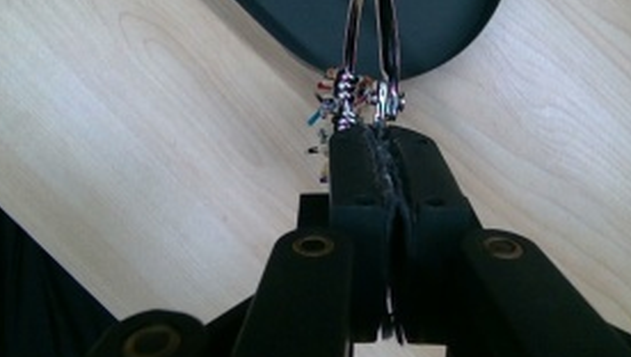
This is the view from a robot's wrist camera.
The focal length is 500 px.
**What distance separates the point at (195, 236) from the camera? Answer in centimetres. Return JSON.**
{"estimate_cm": 31.9}

**In this picture, how far from the camera is the point at (213, 49)? Answer in centimetres. Return JSON.**
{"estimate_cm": 30.4}

**does the camera sit more than 20 centimeters from the point at (520, 300)
Return JSON.**
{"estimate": false}

**How far off is the point at (76, 156) from whoever took this picture? Answer in centimetres. Return JSON.**
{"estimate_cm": 31.4}

**Work out how far the point at (446, 19) is from the camera's viewpoint. Answer in centimetres. Return JSON.**
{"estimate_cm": 29.6}

**How far into the scene is the point at (540, 81), counting from the camera? Answer in centimetres. Return JSON.**
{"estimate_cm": 30.4}

**Estimate the distance from the camera to the point at (232, 252). Answer in centimetres. Return JSON.**
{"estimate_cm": 32.0}

